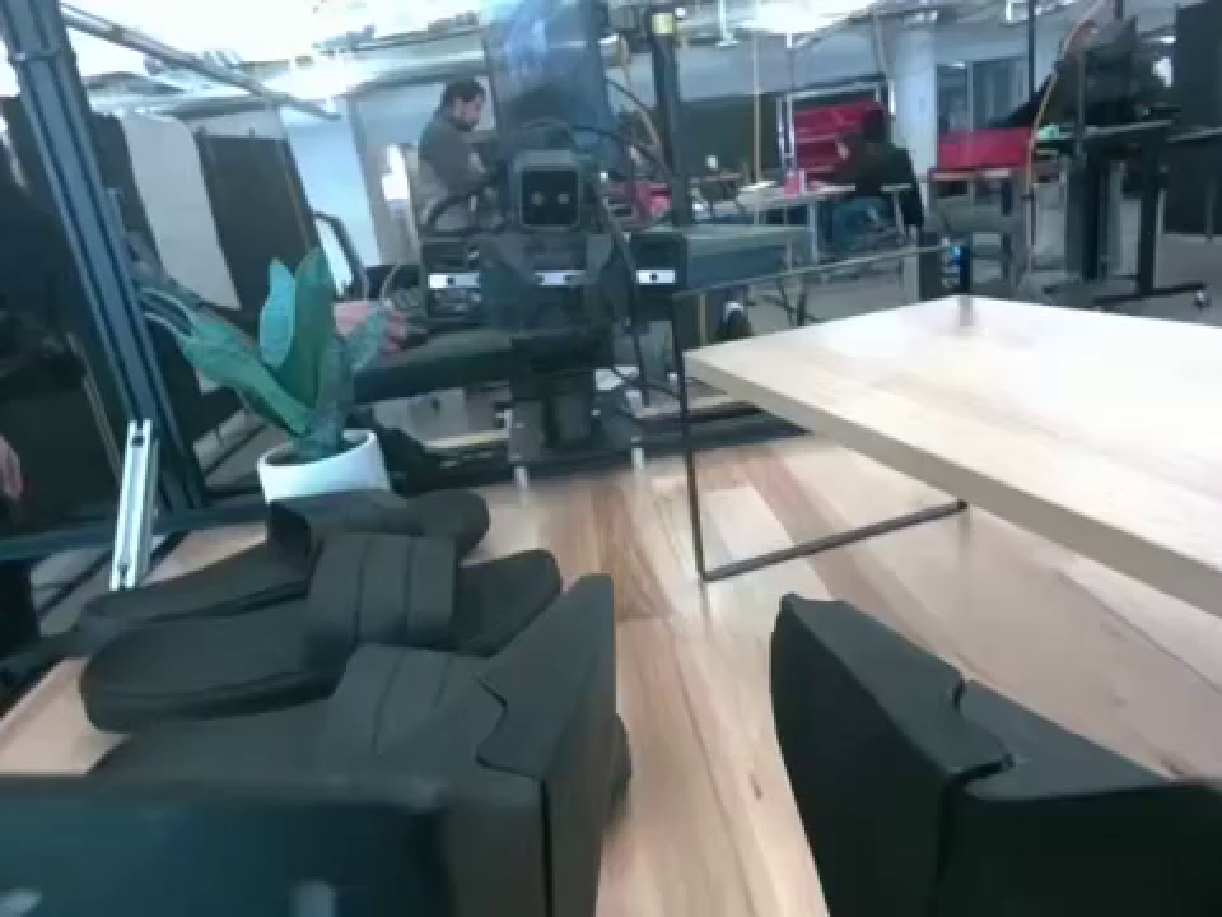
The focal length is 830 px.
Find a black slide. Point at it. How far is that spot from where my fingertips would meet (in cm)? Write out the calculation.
Where the fingertips would meet: pixel (696, 602), depth ~ 10.9 cm
Black slide: pixel (245, 663), depth ~ 44.5 cm
Forward = object depth - fingertip depth = 44.5 - 10.9 = 33.6 cm
Right of the fingertips ~ -21.1 cm
Down from the fingertips ~ 9.1 cm
Total distance = sqrt(forward**2 + right**2 + down**2) = sqrt(33.6**2 + (-21.1)**2 + 9.1**2) = 40.7 cm
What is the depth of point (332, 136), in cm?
389.3
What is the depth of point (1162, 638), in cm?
40.8
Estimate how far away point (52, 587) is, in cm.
69.6
